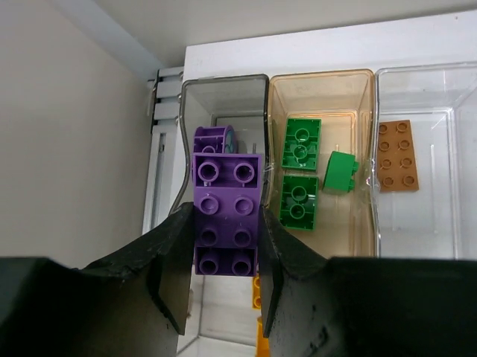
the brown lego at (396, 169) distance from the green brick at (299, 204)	9 cm
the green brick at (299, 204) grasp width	3 cm
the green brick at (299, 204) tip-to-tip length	5 cm
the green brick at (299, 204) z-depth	26 cm
